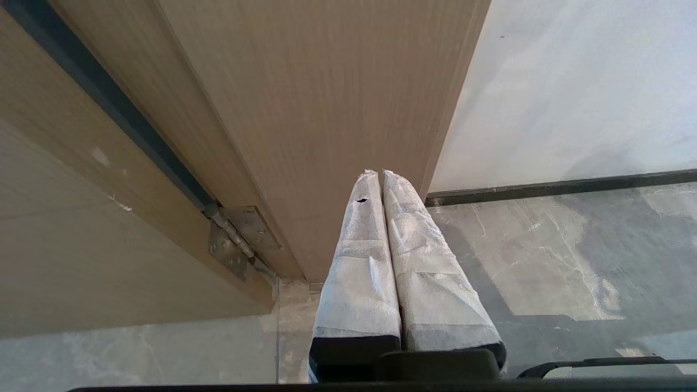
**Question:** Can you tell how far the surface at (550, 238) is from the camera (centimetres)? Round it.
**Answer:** Around 76 cm

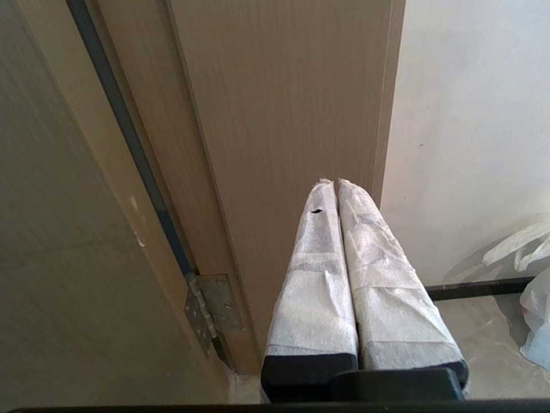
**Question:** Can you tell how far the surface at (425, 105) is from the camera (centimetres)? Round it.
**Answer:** Around 53 cm

